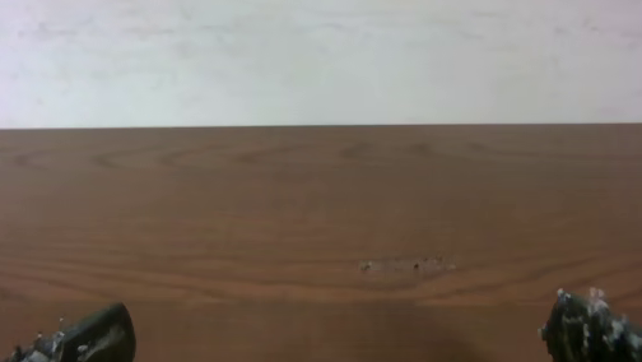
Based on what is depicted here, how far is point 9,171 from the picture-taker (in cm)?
53.0

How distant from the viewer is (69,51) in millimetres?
589

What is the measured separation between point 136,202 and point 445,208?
330 mm

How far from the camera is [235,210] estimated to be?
431 millimetres

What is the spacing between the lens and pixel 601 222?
38.6 centimetres

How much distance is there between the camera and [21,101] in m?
0.631

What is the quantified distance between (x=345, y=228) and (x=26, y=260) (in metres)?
0.294

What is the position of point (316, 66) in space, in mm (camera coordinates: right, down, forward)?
(-6, -157, 575)

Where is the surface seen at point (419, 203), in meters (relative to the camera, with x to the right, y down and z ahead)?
(0.103, 0.023, 0.427)

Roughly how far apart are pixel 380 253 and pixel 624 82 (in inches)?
18.00

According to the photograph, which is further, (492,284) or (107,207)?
(107,207)

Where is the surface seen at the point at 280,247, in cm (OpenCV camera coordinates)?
(-3.6, 6.1, 37.6)

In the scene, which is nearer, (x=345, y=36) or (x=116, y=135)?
(x=345, y=36)

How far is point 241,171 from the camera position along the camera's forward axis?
0.504 m

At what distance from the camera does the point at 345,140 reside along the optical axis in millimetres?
567

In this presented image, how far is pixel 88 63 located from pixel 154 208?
293 mm

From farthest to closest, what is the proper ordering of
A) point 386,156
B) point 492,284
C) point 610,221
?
point 386,156
point 610,221
point 492,284

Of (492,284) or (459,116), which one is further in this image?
(459,116)

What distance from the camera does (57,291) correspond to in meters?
0.341

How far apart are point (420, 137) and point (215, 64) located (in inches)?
11.88

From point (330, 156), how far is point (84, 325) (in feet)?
1.489

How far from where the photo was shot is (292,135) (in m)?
0.586

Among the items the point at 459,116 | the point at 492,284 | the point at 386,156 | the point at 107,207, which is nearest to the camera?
the point at 492,284
